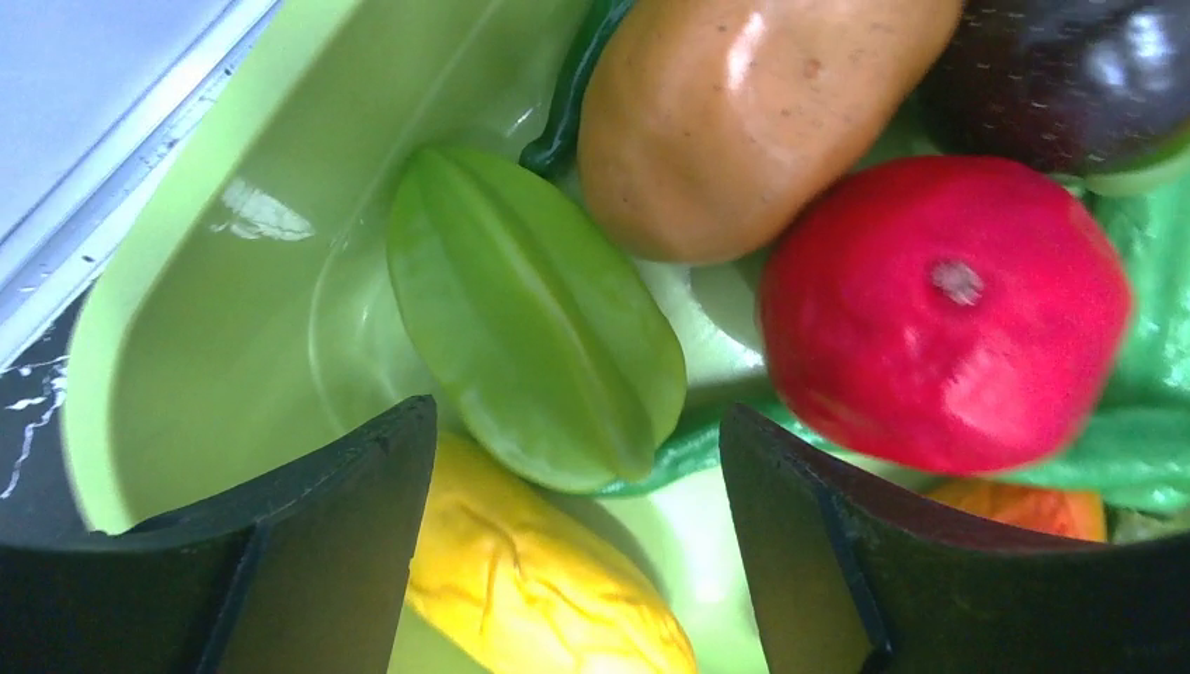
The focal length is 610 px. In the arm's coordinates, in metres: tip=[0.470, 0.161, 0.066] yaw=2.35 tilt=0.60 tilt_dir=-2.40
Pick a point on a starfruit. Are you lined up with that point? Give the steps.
Starfruit: at (543, 337)
Going straight down, the gripper lands at: (574, 415)
Error right in the image ≈ -0.007 m
Error up in the image ≈ 0.021 m
Image right, in the arm's axes = (cos(yaw), sin(yaw)) = (cos(2.35), sin(2.35)) = (-0.703, 0.711)
Image up, in the arm's axes = (-sin(yaw), cos(yaw)) = (-0.711, -0.703)
Move = error right × image right + error up × image up = -0.007 × (-0.703, 0.711) + 0.021 × (-0.711, -0.703) = (-0.010, -0.020) m
New position = tip + move = (0.470, 0.161) + (-0.010, -0.020) = (0.460, 0.141) m
Length of the move = √((-0.010)² + (-0.020)²) = 0.022 m
Lined up (within 0.02 m)? 0.022 ≥ 0.02, so no
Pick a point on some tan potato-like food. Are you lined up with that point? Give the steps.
Tan potato-like food: at (750, 90)
Going straight down, the gripper lands at: (574, 415)
Error right in the image ≈ 0.030 m
Error up in the image ≈ 0.072 m
Image right, in the arm's axes = (cos(yaw), sin(yaw)) = (cos(2.35), sin(2.35)) = (-0.703, 0.711)
Image up, in the arm's axes = (-sin(yaw), cos(yaw)) = (-0.711, -0.703)
Move = error right × image right + error up × image up = 0.030 × (-0.703, 0.711) + 0.072 × (-0.711, -0.703) = (-0.072, -0.029) m
New position = tip + move = (0.470, 0.161) + (-0.072, -0.029) = (0.398, 0.132) m
Length of the move = √((-0.072)² + (-0.029)²) = 0.078 m
Lined up (within 0.02 m)? 0.078 ≥ 0.02, so no
